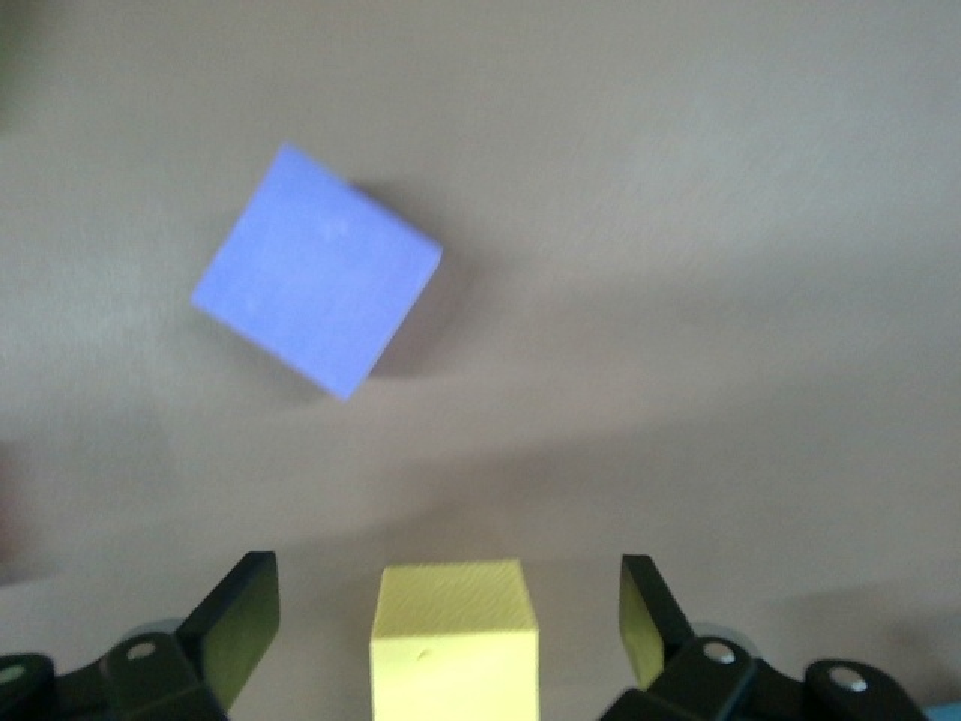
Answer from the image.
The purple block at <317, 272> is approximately 6.2 cm in width.
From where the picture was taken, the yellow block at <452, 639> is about 21.1 cm away.
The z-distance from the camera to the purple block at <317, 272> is 18.8 cm.
